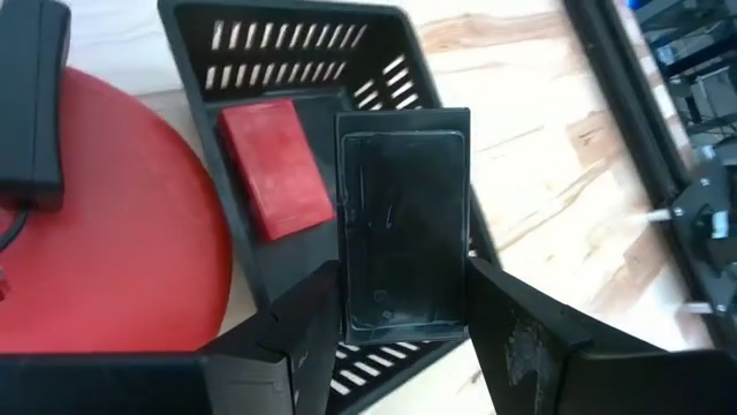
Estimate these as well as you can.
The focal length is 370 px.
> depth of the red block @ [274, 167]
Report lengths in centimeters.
Approx. 16.5 centimeters
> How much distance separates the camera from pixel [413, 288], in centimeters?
Approx. 9.8 centimeters
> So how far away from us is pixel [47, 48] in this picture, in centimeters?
Approx. 10.7 centimeters
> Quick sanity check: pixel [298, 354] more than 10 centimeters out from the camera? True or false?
False
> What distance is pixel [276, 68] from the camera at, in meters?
Approx. 0.177 meters
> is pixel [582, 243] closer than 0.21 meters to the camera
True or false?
False
